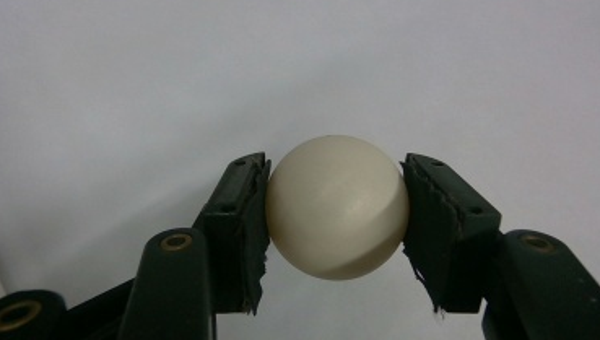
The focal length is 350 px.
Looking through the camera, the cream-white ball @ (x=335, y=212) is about 8 cm away.
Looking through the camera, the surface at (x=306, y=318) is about 17 cm away.
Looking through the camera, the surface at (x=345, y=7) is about 23 cm away.
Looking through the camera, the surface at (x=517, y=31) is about 24 cm away.
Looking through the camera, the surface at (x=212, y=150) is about 19 cm away.
